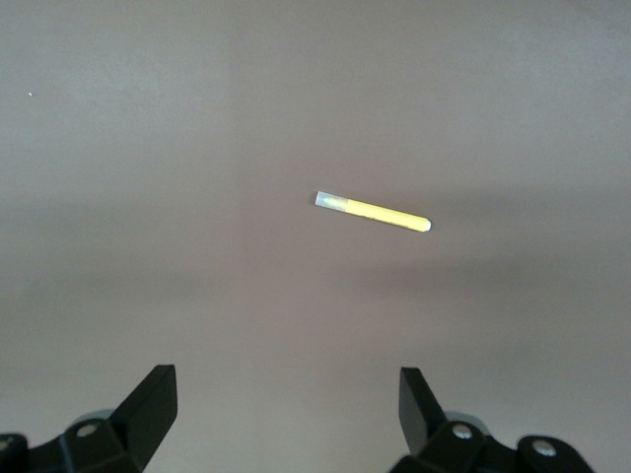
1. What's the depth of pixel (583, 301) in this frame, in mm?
460
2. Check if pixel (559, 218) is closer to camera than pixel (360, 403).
yes
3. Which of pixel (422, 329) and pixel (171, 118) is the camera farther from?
pixel (422, 329)
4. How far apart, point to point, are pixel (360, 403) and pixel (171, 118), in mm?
421
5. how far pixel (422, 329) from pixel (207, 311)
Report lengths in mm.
267
